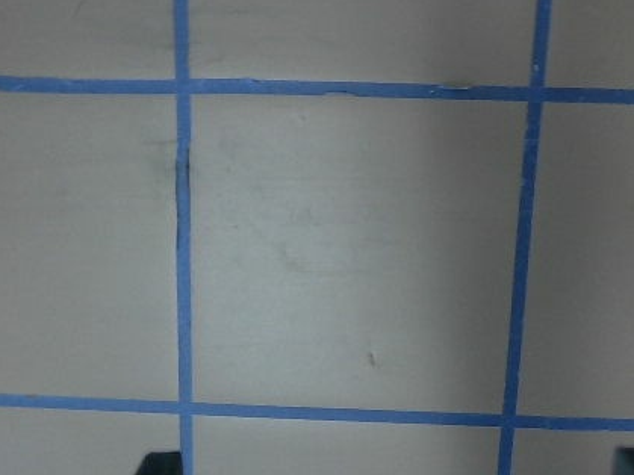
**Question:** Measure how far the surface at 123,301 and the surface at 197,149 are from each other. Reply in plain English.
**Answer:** About 13 cm, straight-line.

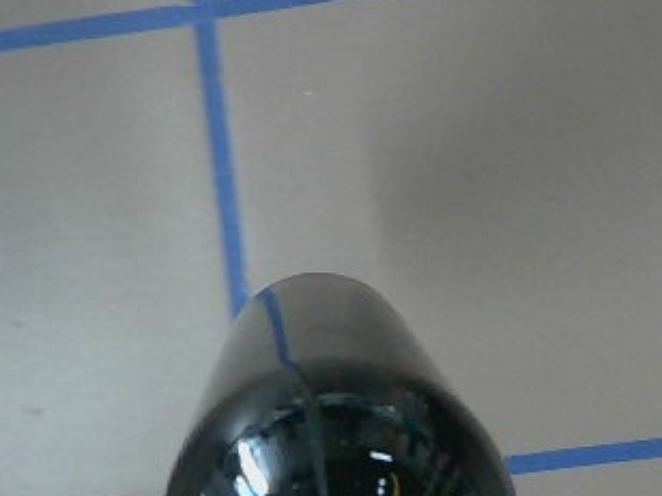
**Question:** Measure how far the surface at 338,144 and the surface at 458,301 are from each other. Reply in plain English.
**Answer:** About 10 cm, straight-line.

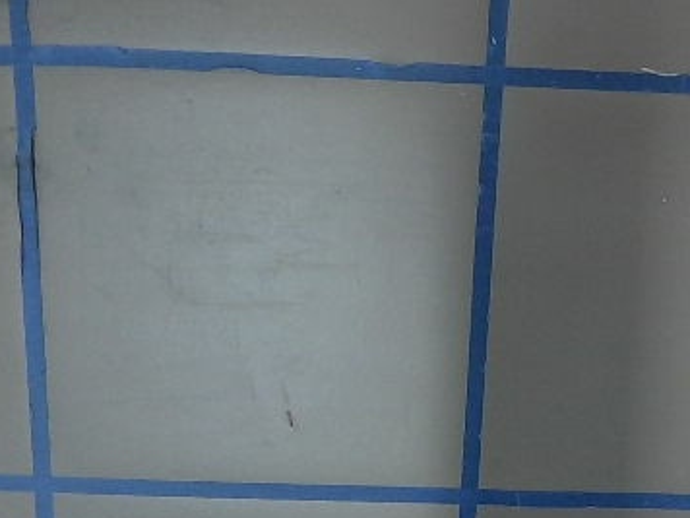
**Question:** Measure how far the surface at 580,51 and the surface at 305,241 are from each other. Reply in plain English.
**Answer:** About 18 cm, straight-line.

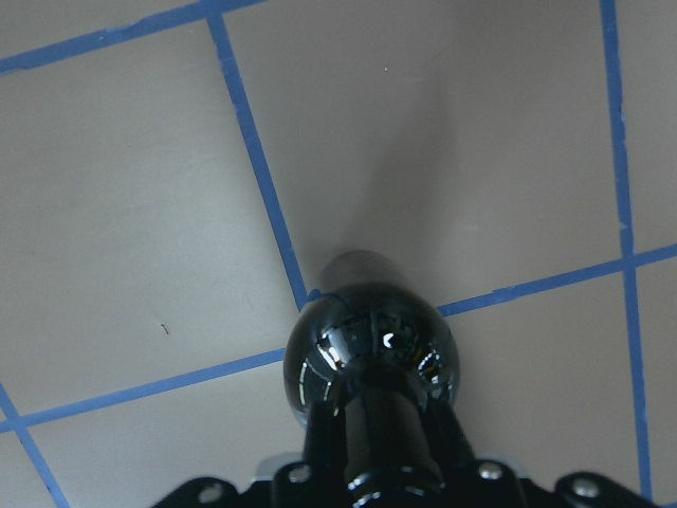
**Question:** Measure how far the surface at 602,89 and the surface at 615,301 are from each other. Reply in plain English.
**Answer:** About 16 cm, straight-line.

